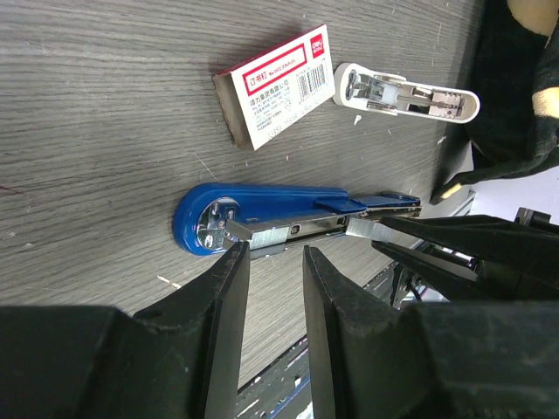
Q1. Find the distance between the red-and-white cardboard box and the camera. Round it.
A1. 0.16 m

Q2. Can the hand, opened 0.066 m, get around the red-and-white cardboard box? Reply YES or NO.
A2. YES

